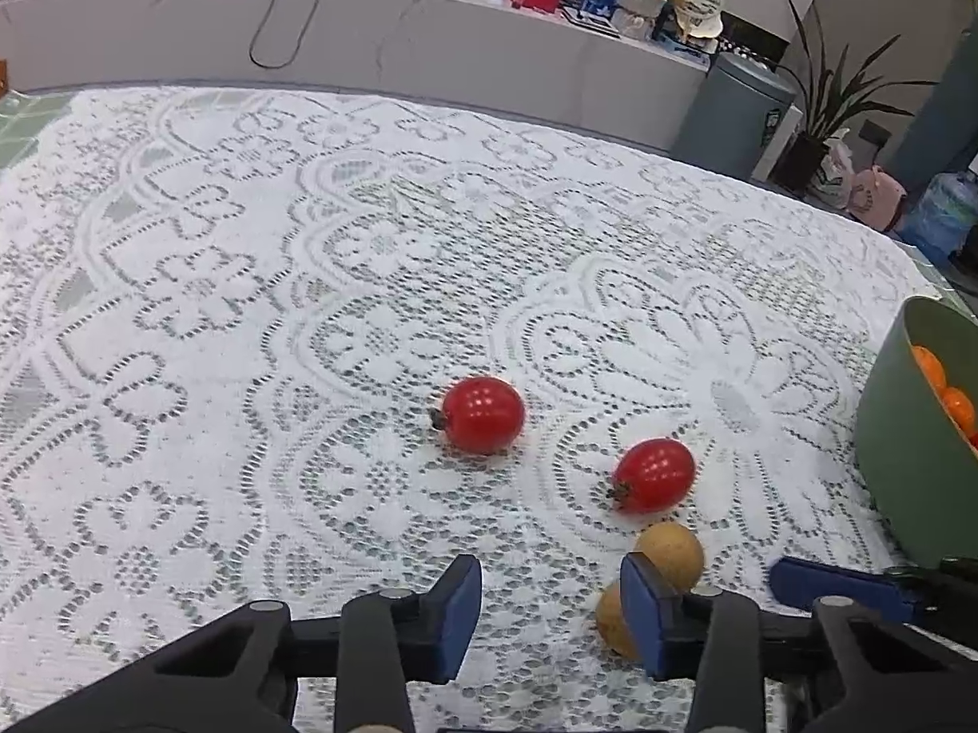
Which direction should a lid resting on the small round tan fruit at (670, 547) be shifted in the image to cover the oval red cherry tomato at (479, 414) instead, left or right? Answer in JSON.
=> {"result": "left"}
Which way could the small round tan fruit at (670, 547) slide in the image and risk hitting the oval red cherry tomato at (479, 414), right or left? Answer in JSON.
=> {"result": "left"}
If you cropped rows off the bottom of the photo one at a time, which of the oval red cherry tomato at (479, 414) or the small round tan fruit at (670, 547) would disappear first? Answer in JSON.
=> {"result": "the small round tan fruit"}
